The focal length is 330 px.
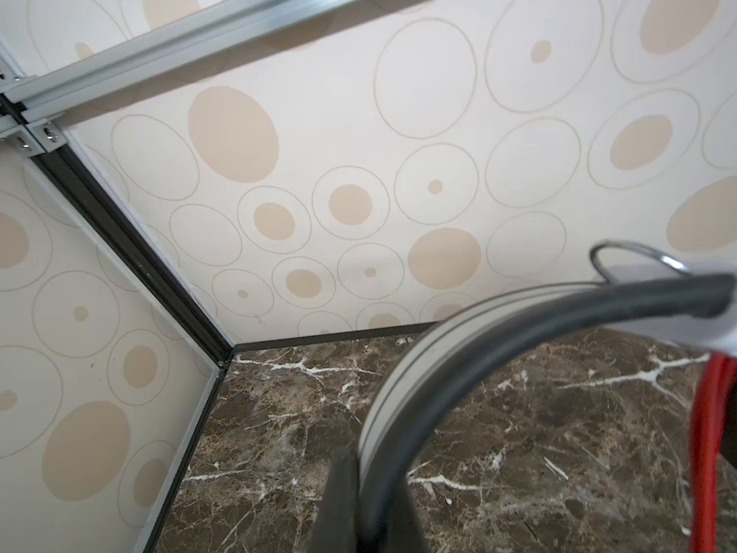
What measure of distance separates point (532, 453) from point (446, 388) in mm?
380

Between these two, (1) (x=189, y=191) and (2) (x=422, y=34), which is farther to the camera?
(1) (x=189, y=191)

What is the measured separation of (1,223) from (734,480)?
2.548 feet

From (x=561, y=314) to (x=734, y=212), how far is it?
537 millimetres

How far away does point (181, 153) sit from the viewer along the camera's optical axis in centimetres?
40.1

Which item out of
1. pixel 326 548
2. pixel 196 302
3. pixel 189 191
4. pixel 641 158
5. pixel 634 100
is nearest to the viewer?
pixel 326 548

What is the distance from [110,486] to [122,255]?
11.31 inches

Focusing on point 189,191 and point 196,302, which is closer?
point 189,191

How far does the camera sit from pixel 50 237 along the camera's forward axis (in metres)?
0.39

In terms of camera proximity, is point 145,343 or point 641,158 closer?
point 641,158

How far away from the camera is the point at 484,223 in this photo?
440 millimetres

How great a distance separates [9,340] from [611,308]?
512 millimetres

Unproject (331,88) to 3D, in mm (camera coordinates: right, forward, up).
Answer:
(-39, 346, 185)

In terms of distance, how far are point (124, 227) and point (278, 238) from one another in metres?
0.21

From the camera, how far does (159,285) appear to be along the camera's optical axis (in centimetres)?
50.5

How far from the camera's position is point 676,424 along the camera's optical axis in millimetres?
352

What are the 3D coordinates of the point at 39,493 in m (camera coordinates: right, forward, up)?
(-0.356, 0.347, -0.219)

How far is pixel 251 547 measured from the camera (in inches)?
14.53

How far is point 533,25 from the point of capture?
304 mm

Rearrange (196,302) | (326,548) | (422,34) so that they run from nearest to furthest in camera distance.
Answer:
(326,548)
(422,34)
(196,302)

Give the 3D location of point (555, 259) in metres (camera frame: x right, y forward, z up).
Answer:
(0.264, 0.468, 0.023)

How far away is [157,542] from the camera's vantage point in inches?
15.65

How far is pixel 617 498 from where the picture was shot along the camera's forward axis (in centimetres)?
32.1
